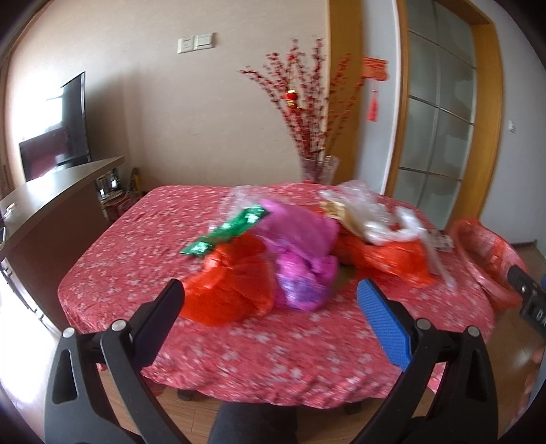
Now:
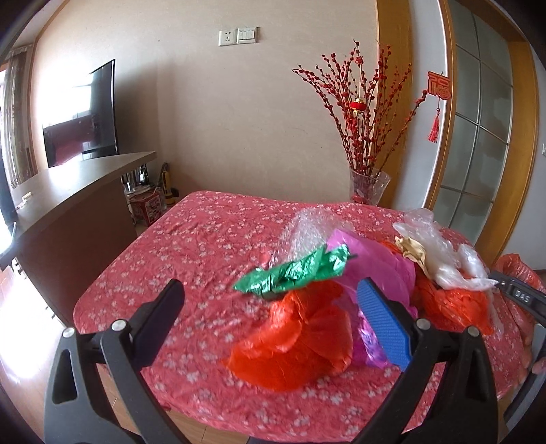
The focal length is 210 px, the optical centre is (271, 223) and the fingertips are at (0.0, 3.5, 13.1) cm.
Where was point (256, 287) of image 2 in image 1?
[197, 248]
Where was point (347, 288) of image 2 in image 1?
[267, 241]
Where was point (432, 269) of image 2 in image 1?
[359, 227]
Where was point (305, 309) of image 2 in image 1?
[229, 257]
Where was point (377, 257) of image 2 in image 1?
[297, 217]
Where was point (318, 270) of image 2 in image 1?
[238, 226]
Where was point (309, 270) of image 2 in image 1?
[231, 227]
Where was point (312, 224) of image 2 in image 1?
[248, 199]
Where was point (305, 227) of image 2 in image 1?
[241, 202]
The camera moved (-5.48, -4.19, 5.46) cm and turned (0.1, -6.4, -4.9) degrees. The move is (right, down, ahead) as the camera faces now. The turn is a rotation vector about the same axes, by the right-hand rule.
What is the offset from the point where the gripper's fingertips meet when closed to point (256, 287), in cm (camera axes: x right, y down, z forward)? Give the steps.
Same point in image 1: (197, 248)
Lens distortion: small
Without the rotation = (197, 248) rotated by (-0.1, 6.4, 4.9) degrees = (221, 242)
Disparity in y = 242 - 287 = -45 px
Pixels from centre = 242 - 223 = 19 px
Depth = (focal length × move down - pixels from centre × move ahead) / disparity = (210 × (-4.19) - 19 × 5.46) / (-45) = (-879.9 - 103.74) / (-45) = -983.64 / (-45) = 21.9 cm
Right of the camera ≈ -1.6 cm
Down from the camera ≈ 6.9 cm
From the fingertips = (right, down, depth) - fingertips = (-1.6, 6.9, 21.9) - (0.0, 3.5, 13.1) = (-1.6, 3.4, 8.8) cm
Would closing now pinch that exact spot? no
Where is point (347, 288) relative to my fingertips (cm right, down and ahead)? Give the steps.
Same point in image 1: (267, 241)
Lens distortion: too large to triangulate
Depth by eye ≈ 17.7 cm
Right of the camera ≈ 7.0 cm
Down from the camera ≈ 5.9 cm
From the fingertips = (right, down, depth) - fingertips = (7.0, 5.9, 17.7) - (0.0, 3.5, 13.1) = (7.0, 2.4, 4.6) cm
Would closing now pinch that exact spot? no
